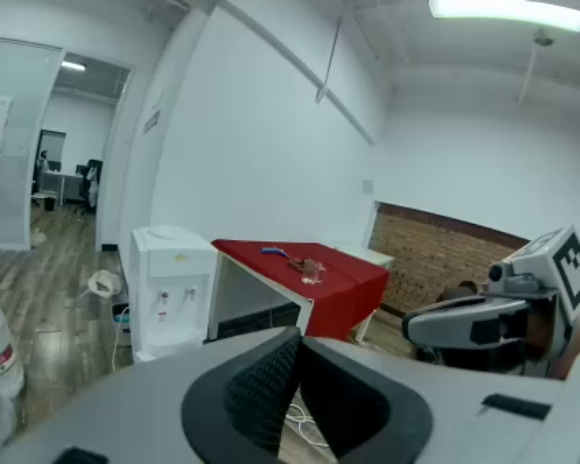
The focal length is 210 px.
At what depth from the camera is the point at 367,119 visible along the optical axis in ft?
7.107

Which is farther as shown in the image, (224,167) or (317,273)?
(224,167)

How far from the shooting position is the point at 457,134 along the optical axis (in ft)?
6.399

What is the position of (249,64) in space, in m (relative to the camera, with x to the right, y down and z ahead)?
(-0.259, -1.036, 1.084)

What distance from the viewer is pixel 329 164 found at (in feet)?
6.294

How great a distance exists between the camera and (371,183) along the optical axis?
2.616 meters

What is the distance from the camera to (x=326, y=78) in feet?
5.005

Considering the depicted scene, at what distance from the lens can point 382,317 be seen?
2375 mm

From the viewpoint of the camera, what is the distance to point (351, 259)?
162.8cm

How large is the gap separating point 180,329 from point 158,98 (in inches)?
60.48

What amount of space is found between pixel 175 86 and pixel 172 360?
135.7cm

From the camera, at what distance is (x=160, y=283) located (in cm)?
65.4

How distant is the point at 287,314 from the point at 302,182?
1265 millimetres

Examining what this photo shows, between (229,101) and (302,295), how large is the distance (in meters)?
1.129

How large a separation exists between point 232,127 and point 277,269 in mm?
867

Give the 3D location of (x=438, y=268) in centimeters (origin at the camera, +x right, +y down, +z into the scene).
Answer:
(184.0, 43.4, 219.0)

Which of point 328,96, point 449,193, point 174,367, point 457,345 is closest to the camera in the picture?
point 174,367

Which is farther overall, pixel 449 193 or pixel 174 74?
pixel 449 193

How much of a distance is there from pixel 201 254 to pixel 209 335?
3.043 ft

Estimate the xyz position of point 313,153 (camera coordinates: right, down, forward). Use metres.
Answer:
(0.195, -0.677, 1.716)

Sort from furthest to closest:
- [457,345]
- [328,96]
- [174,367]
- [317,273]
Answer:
[328,96] → [317,273] → [457,345] → [174,367]

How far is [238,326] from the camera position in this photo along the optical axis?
1558mm

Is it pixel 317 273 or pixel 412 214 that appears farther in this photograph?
pixel 412 214
